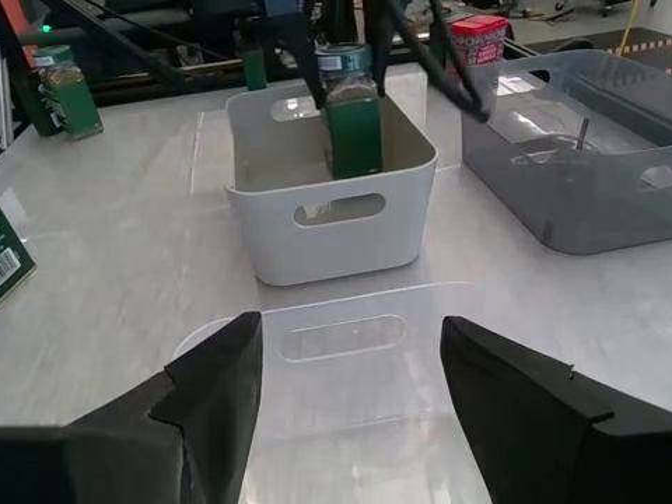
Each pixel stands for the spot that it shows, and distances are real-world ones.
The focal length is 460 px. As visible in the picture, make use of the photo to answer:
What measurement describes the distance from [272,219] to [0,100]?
0.56 meters

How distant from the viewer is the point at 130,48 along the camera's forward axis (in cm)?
65.1

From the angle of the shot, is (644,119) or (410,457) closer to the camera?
(410,457)

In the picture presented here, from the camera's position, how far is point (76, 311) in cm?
32.0

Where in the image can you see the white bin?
(328, 210)

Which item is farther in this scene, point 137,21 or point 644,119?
point 137,21

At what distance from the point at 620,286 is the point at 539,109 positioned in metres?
0.28

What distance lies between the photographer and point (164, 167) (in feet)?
1.66

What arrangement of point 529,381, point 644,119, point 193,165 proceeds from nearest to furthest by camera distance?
point 529,381 < point 644,119 < point 193,165

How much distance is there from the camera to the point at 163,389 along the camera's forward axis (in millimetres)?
65

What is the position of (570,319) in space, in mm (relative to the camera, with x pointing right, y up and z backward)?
(147, -43, -291)

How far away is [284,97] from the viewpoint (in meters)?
0.43

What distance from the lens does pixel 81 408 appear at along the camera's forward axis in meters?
0.26

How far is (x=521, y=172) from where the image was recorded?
1.162 ft

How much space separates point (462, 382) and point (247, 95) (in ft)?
1.25

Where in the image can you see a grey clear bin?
(601, 156)

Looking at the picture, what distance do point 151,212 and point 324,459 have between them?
30.3cm

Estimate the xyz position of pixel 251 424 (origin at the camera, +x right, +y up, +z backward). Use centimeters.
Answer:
(-1.8, -3.5, -9.1)

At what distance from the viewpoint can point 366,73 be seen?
0.35 meters
